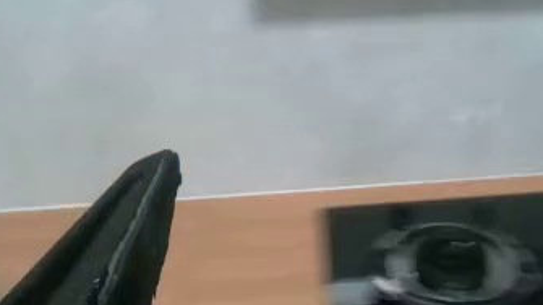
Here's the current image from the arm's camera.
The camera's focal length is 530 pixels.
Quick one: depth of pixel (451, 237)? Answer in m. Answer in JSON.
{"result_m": 0.724}
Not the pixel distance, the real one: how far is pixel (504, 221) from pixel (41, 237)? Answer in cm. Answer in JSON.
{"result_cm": 68.5}
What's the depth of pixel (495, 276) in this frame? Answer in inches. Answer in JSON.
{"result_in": 25.8}
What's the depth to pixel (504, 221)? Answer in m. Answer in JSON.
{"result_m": 0.766}
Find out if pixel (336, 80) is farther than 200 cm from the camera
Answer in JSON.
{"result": false}
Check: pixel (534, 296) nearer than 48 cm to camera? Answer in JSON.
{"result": false}
